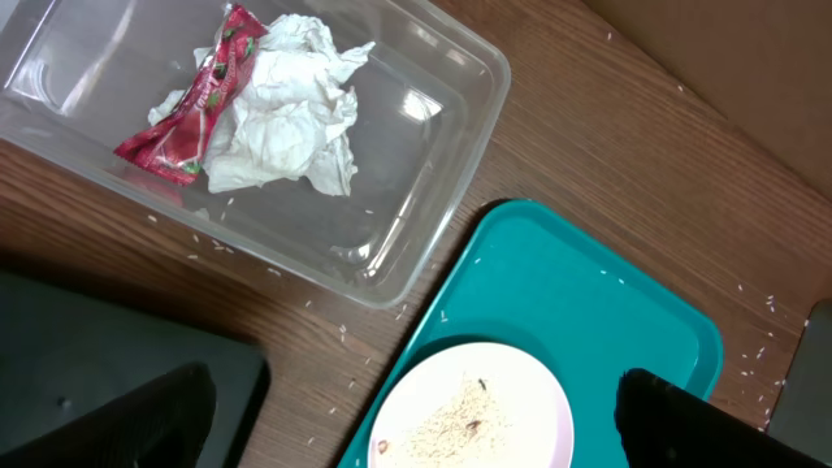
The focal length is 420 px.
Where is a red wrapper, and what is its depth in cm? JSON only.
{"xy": [165, 150], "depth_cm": 29.2}
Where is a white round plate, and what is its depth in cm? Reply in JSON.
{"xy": [518, 377], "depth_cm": 38.2}
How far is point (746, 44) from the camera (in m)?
0.353
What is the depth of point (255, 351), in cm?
33.8
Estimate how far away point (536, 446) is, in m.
0.389
